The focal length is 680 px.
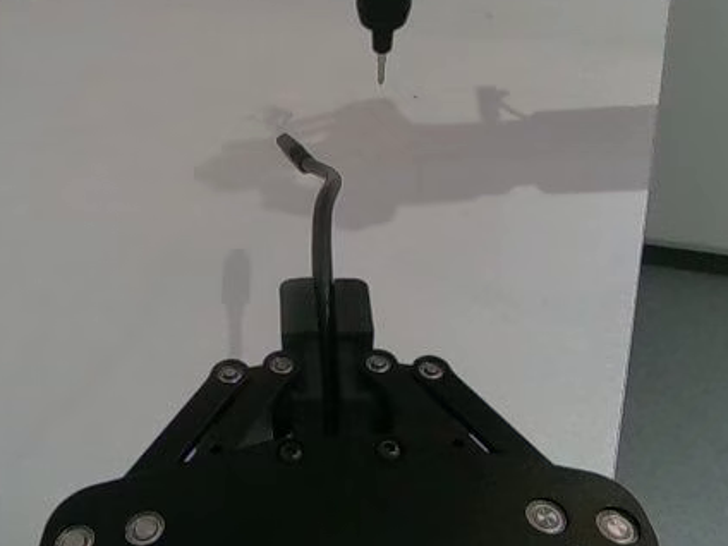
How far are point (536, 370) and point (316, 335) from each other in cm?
15.3

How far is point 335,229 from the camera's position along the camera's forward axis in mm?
339

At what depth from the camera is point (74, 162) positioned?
0.387 meters

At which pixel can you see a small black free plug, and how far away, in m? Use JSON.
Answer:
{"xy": [294, 150], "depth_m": 0.366}

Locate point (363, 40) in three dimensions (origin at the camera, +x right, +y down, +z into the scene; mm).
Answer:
(-1, -151, 437)

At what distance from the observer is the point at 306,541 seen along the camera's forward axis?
9.8 cm

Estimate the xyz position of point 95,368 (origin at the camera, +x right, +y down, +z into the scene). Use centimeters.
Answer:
(-12.2, 4.3, 29.9)

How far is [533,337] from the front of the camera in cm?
29.4

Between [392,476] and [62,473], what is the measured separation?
21.1 cm

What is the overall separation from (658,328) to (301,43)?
3.222 feet

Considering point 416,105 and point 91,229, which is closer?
point 91,229

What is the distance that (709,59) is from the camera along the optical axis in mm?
983

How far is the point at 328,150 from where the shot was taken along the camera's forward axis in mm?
375

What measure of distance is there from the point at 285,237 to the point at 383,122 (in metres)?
0.097

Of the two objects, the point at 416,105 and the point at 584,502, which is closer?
the point at 584,502

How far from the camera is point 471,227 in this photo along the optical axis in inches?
13.12

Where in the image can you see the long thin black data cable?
(320, 230)

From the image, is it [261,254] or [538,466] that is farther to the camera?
[261,254]

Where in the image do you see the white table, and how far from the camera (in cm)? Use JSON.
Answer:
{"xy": [12, 266], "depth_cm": 34.0}

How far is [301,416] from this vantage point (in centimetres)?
14.4
